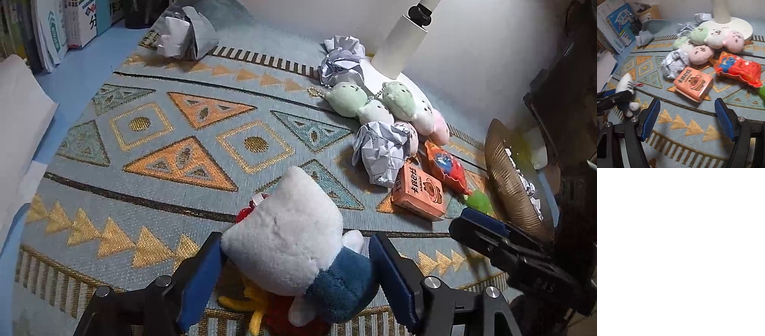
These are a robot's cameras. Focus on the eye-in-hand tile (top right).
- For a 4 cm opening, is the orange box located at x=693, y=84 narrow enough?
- nope
